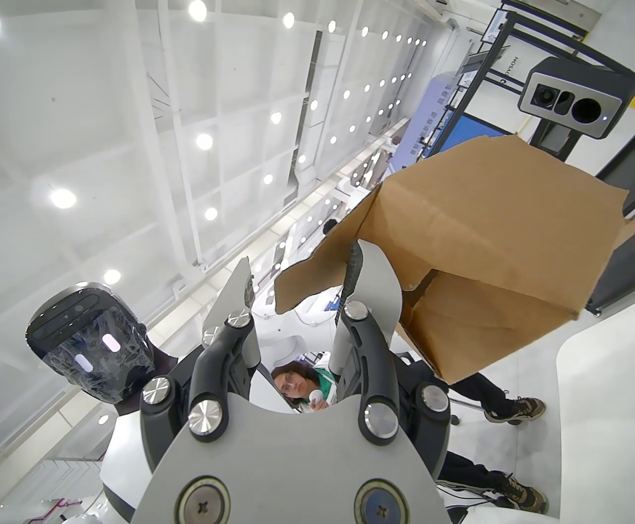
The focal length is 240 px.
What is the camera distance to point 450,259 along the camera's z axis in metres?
0.091

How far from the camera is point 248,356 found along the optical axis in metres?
0.089

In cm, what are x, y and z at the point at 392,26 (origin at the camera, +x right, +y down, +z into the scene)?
(196.0, -495.4, 490.2)

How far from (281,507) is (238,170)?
464.0cm

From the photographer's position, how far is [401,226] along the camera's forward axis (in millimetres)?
107

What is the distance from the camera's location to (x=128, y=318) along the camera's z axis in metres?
0.452

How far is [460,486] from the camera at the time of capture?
818 millimetres

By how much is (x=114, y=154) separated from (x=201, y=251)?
217.1 centimetres

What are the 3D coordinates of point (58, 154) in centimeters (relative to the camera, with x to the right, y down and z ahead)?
(-274.8, -106.5, 248.8)

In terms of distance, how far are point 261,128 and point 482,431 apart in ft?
15.134

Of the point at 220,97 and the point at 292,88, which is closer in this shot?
the point at 220,97

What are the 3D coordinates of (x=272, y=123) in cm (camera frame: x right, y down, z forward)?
(-58.4, -227.0, 421.8)

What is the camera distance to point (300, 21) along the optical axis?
11.462 ft

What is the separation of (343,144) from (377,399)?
271.24 inches

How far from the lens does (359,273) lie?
0.102 metres

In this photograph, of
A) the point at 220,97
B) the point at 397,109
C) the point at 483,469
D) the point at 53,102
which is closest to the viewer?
the point at 483,469

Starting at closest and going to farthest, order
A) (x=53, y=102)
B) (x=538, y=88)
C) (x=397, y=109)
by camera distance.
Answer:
(x=538, y=88) → (x=53, y=102) → (x=397, y=109)

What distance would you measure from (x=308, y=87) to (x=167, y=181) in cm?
316.9

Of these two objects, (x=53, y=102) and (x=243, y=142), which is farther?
(x=243, y=142)

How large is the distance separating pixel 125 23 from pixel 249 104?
176.8cm

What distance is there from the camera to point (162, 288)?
4.519 meters

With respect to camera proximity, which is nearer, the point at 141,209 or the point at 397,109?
the point at 141,209

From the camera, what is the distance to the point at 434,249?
0.096 meters
